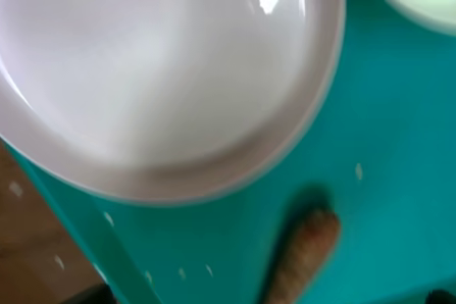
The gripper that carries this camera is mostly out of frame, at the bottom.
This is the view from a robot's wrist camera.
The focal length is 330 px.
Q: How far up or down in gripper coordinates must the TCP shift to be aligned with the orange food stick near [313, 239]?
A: Shift 4 centimeters down.
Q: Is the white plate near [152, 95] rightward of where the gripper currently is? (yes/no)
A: No
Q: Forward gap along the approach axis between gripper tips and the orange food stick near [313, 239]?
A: About 9 centimeters along the axis.
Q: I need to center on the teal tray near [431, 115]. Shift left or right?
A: Right, no doubt.
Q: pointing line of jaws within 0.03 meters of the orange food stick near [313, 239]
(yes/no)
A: No
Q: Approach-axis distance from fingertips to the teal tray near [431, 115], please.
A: Approximately 11 centimeters.
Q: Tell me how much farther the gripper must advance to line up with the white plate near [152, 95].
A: Roughly 10 centimeters ahead of the tips.
